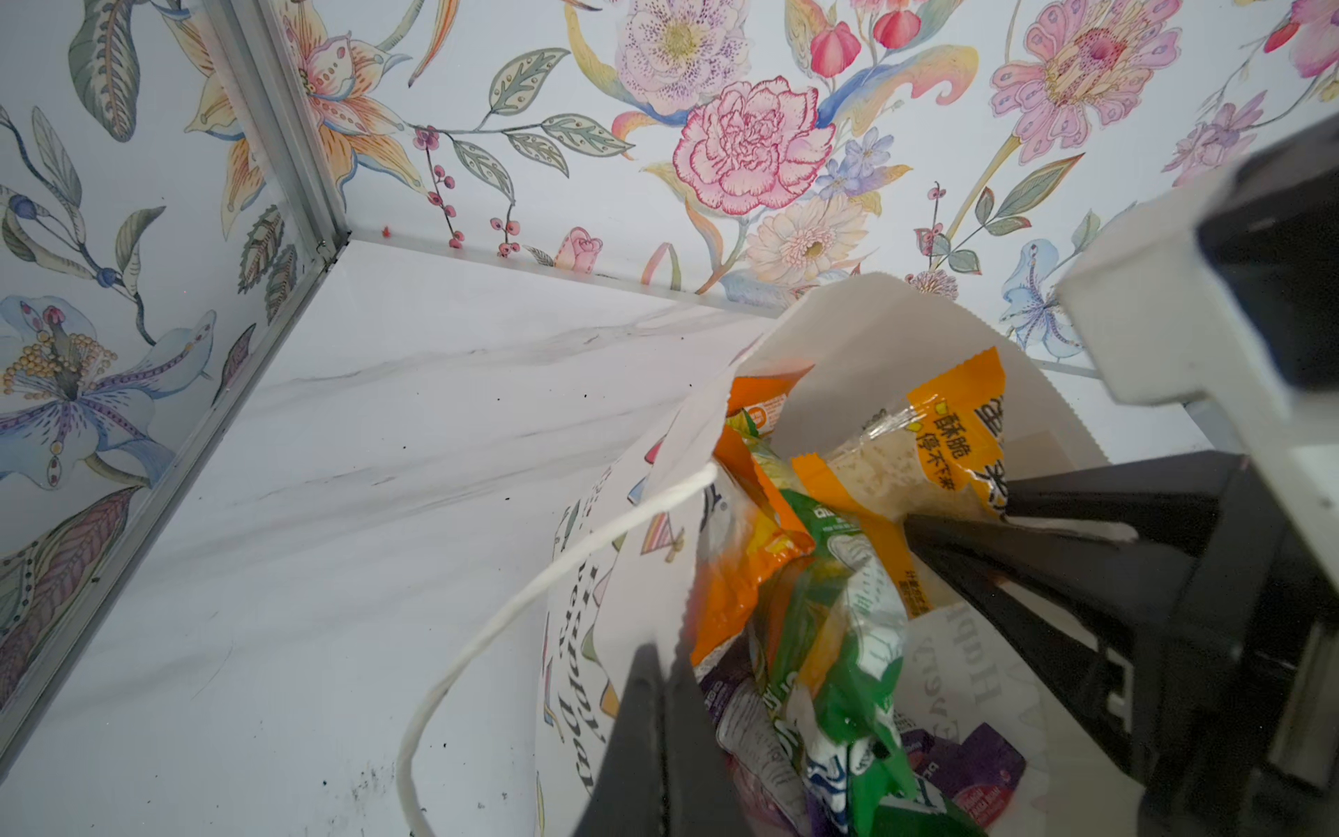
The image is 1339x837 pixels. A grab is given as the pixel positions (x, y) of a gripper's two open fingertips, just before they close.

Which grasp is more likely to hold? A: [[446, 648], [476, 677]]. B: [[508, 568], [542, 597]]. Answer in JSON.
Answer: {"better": "A", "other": "slips"}

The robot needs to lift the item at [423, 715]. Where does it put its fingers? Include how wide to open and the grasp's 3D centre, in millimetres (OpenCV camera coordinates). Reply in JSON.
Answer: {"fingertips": [[442, 648], [478, 681]], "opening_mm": 32, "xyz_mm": [-134, 159, 310]}

